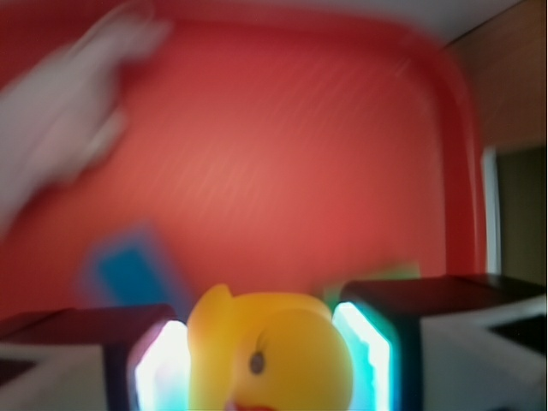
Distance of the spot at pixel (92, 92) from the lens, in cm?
about 11.7 cm

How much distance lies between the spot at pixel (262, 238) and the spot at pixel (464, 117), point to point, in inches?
about 5.7 in

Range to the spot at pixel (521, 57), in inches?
about 5.0 in

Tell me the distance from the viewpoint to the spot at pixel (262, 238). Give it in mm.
about 149 mm

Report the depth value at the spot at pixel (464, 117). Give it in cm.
about 16.5 cm

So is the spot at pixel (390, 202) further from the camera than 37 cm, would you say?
no

